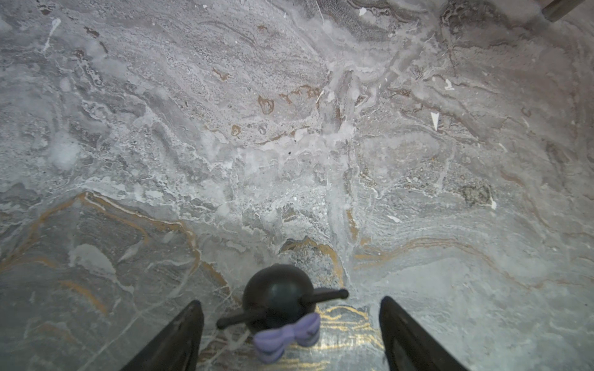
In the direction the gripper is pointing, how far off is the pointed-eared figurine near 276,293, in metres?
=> 0.009
